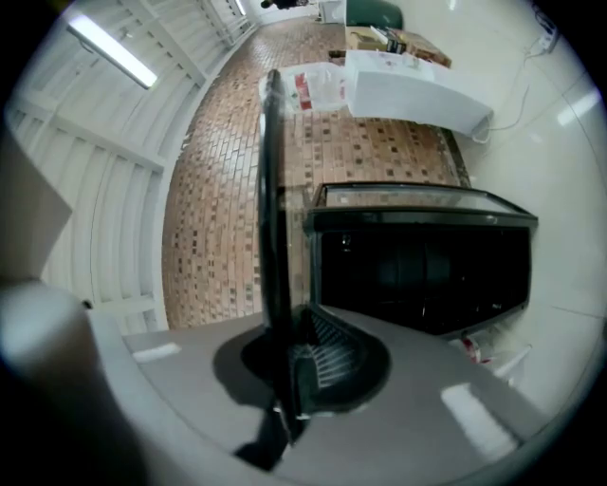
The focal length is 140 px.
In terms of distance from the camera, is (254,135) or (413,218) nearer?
(413,218)

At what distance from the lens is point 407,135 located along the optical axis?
0.698 metres

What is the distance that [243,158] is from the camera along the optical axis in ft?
2.898

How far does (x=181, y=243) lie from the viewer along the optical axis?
0.932m

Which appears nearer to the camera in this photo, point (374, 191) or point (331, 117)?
point (374, 191)

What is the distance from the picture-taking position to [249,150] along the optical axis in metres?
0.880

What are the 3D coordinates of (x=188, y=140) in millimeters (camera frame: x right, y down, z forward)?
(-1203, -1012, 1047)

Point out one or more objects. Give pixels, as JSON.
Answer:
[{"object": "shelf", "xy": [276, 237]}]

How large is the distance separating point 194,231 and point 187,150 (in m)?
0.886

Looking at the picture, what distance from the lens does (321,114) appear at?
80.5 cm

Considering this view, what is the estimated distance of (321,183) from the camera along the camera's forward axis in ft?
2.023

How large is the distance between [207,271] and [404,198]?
4.059ft

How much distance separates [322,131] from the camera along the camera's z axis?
0.793 meters

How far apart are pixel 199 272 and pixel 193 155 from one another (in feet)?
3.467

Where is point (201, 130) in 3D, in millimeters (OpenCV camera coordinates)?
(-1025, -1075, 1021)

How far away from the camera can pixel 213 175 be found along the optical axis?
0.921 meters

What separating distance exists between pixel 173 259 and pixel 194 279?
1.068 ft

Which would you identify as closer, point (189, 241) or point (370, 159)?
point (370, 159)
